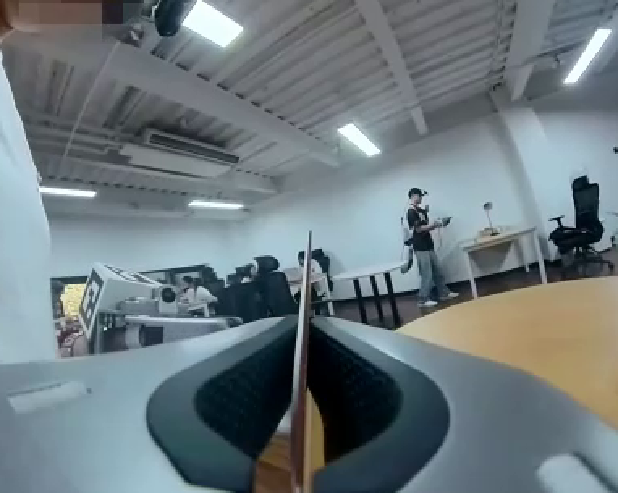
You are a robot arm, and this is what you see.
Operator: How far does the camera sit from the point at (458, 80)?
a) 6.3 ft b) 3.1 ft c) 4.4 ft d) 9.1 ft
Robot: d
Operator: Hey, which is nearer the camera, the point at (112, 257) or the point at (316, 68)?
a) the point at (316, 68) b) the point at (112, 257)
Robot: a
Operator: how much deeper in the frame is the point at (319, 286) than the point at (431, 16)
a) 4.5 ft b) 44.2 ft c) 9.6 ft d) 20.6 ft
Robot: c
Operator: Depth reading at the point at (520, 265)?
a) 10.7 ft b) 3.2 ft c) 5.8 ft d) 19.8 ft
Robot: a
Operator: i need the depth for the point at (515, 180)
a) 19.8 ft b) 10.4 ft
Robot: b
